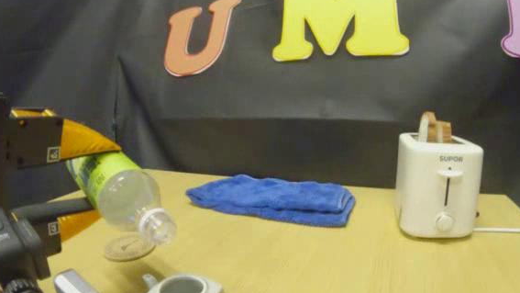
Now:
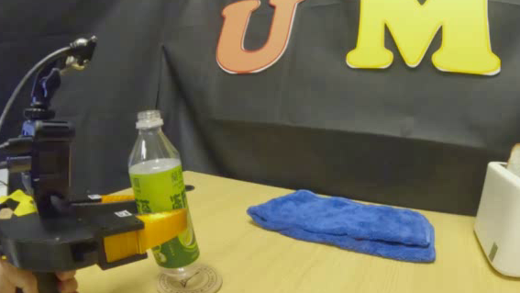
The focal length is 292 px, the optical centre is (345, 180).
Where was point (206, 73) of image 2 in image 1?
[156, 78]
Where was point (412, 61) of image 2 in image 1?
[329, 50]
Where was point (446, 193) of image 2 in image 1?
[368, 169]
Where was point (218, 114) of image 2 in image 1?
[167, 113]
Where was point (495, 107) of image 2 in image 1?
[406, 83]
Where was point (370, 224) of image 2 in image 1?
[289, 196]
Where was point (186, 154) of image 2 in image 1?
[143, 153]
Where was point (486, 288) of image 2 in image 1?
[394, 250]
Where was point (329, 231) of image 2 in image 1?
[253, 204]
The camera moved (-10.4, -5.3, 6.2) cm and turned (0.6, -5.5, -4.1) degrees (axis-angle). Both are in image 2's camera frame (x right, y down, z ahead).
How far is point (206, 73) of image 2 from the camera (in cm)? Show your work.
Match in image 1: (156, 78)
Lens distortion: too large to triangulate
Depth by eye: about 79.7 cm
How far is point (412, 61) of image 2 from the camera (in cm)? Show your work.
Match in image 1: (329, 50)
Lens distortion: too large to triangulate
Depth by eye: about 59.9 cm
